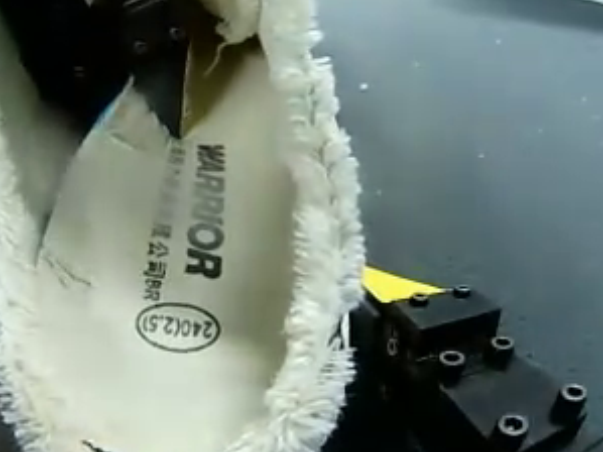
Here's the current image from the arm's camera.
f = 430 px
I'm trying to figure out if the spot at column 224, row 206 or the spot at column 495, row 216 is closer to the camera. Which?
spot at column 224, row 206
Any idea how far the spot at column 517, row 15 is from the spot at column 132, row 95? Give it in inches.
11.9
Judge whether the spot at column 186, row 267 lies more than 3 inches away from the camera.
yes
